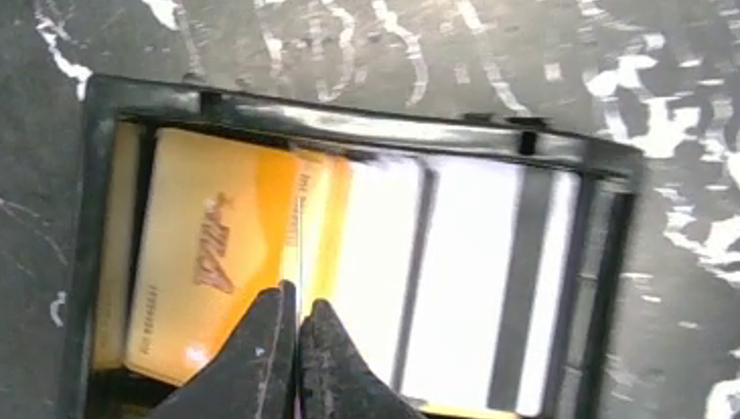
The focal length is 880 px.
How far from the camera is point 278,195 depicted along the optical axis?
0.288m

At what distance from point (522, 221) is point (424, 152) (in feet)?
0.142

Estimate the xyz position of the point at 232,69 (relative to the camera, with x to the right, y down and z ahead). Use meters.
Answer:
(-0.050, -0.050, 0.314)

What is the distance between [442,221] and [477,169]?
2.1cm

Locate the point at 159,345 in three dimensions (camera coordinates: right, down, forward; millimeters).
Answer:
(-73, 47, 299)

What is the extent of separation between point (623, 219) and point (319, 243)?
0.108m

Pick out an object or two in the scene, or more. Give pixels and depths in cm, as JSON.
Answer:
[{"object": "thin card", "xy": [219, 247], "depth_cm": 29.3}]

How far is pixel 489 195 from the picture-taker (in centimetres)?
30.1

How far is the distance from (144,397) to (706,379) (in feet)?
0.699

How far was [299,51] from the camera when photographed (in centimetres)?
31.5

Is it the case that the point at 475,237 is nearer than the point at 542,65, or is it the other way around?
the point at 475,237

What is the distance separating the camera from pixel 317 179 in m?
0.291

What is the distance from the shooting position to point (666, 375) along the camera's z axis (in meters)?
0.346

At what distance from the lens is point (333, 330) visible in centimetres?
11.8

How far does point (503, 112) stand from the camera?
0.327 m

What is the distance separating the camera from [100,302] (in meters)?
0.292

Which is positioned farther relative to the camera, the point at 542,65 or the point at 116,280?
the point at 542,65
